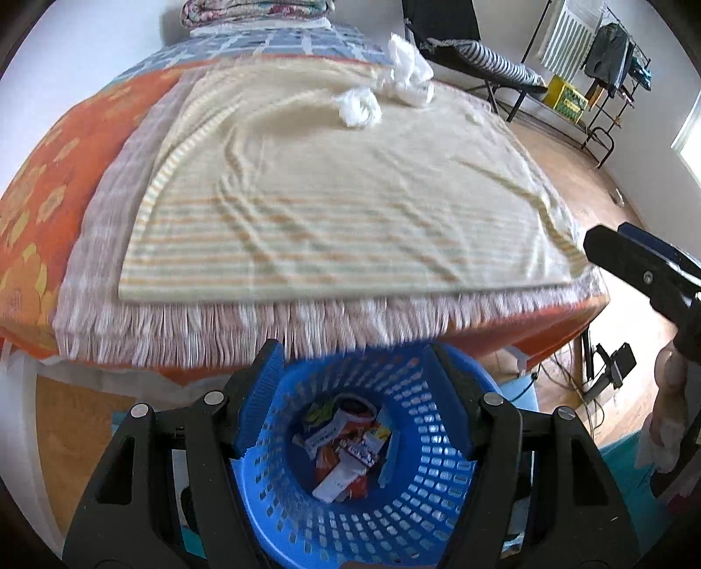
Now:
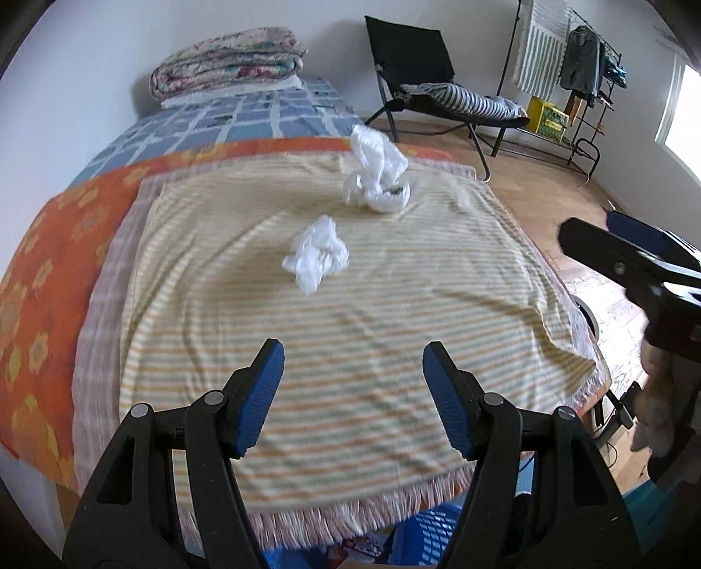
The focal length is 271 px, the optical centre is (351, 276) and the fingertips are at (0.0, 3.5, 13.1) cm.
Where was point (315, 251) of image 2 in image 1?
[356, 101]
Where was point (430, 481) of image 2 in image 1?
[457, 296]
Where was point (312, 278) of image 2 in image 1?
[354, 113]
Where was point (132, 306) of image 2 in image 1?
[174, 136]
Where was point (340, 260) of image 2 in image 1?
[375, 115]
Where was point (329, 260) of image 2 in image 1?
[367, 112]
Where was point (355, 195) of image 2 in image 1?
[388, 85]
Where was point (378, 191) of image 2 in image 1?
[408, 84]
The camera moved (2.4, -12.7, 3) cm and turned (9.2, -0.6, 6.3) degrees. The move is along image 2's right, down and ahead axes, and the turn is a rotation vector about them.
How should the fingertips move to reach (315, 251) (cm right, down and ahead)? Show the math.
Match in image 1: (356, 101)
Lens distortion: too large to triangulate
Depth ~ 25.2 cm
Right of the camera = (x - centre x) * depth / focal length = (315 - 351) * 25.2 / 271 = -3.3 cm
Down from the camera = (y - centre y) * depth / focal length = (251 - 276) * 25.2 / 271 = -2.3 cm
From the fingertips = (right, down, depth) - fingertips = (-3.3, -2.3, 25.2) - (0.0, 3.5, 13.1) = (-3.3, -5.8, 12.1) cm
Is that point where the fingertips would close? no
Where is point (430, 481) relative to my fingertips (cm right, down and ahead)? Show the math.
Match in image 1: (457, 296)
Lens distortion: too large to triangulate
Depth ~ 16.4 cm
Right of the camera ~ 6.3 cm
Down from the camera ~ 16.4 cm
From the fingertips = (right, down, depth) - fingertips = (6.3, 16.4, 16.4) - (0.0, 3.5, 13.1) = (6.3, 12.9, 3.3) cm
Is that point where the fingertips would close? no
